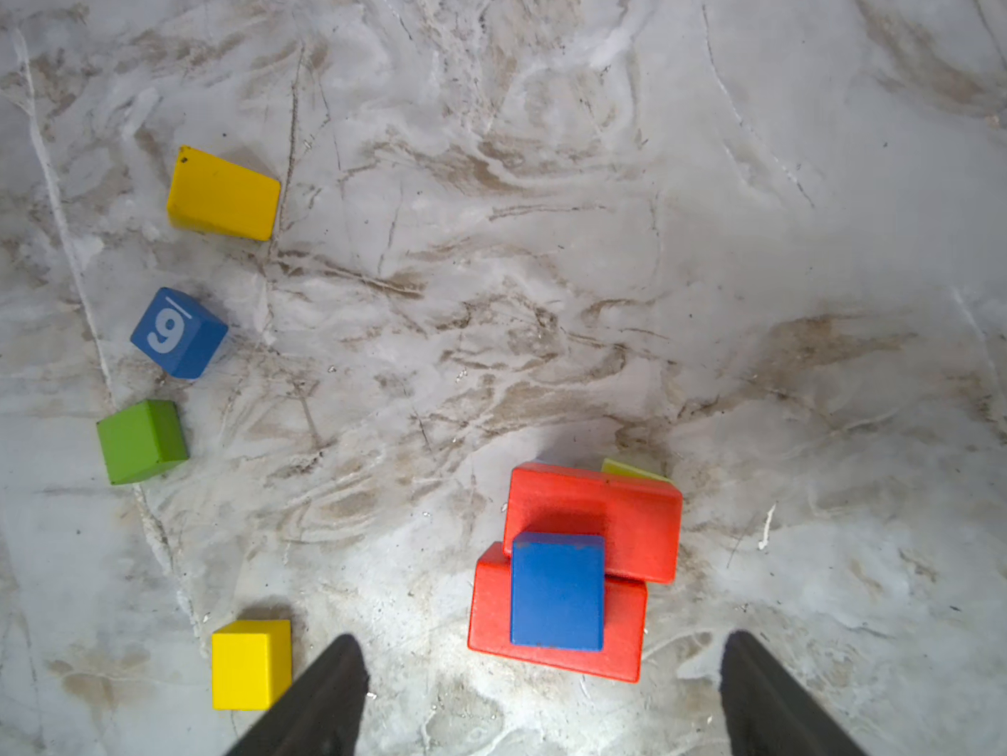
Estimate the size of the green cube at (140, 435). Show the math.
Physical size ≈ 3.3 cm
Edges: (133, 405), (151, 476)
Size in pixels = sqrt((151 - 133)^2 + (476 - 405)^2) = 73 px
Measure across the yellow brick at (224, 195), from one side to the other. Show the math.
Physical size ≈ 3.2 cm
Edges: (216, 234), (231, 163)
Size in pixels = sqrt((231 - 216)^2 + (234 - 163)^2) = 73 px
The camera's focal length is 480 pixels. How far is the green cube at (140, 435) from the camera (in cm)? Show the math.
Depth = focal length * physical size / size in pixels = 480 * 3.3 / 73 = 21.7 cm
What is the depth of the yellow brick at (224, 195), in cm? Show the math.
Depth = focal length * physical size / size in pixels = 480 * 3.2 / 73 = 21.0 cm
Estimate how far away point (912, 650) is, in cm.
18.8
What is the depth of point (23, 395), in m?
0.254
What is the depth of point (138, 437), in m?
0.225
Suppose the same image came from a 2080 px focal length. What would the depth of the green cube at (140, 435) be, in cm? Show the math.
Depth = focal length * physical size / size in pixels = 2080 * 3.3 / 73 = 94.0 cm
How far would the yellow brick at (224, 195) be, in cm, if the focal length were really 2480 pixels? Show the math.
Depth = focal length * physical size / size in pixels = 2480 * 3.2 / 73 = 108.7 cm
